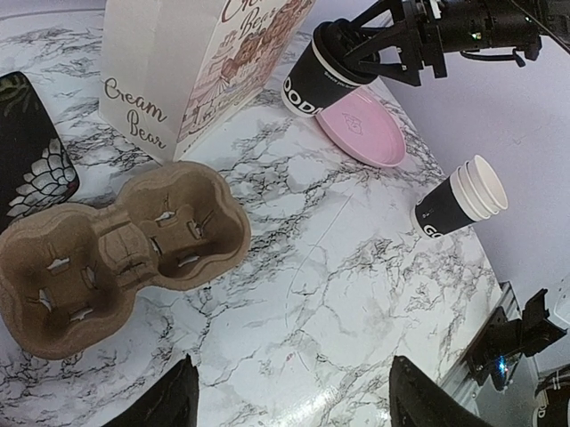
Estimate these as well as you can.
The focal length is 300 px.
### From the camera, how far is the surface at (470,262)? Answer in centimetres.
The camera is 50.6 centimetres from the surface at (470,262).

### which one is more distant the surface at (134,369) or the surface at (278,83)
The surface at (278,83) is the more distant one.

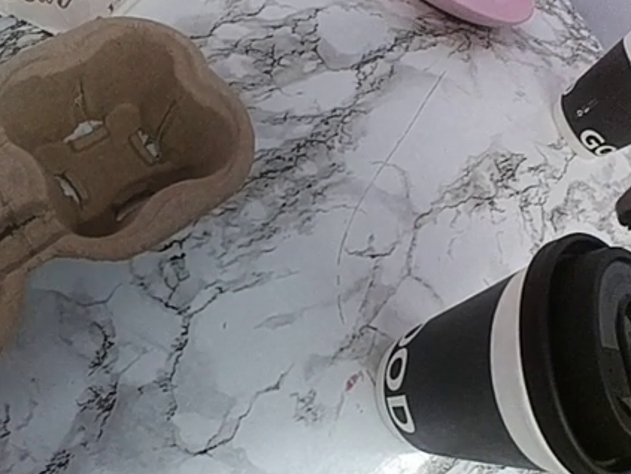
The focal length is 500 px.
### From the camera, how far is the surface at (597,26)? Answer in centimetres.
The camera is 57.7 centimetres from the surface at (597,26).

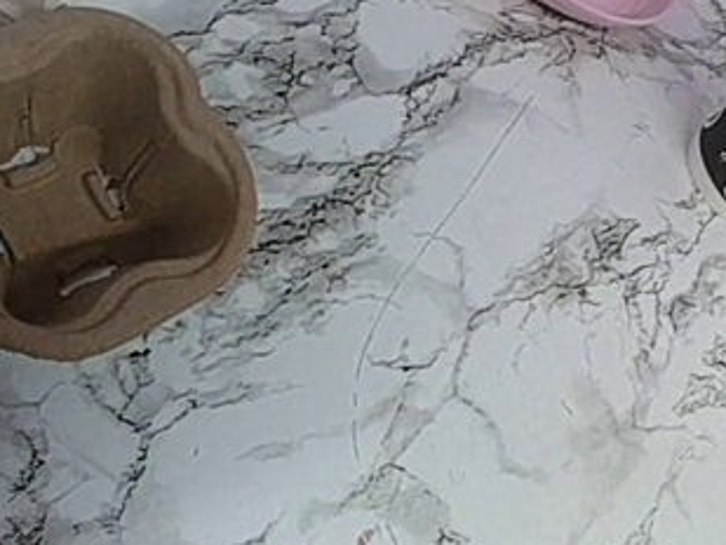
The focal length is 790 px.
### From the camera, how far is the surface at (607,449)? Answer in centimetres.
The camera is 33.5 centimetres from the surface at (607,449).

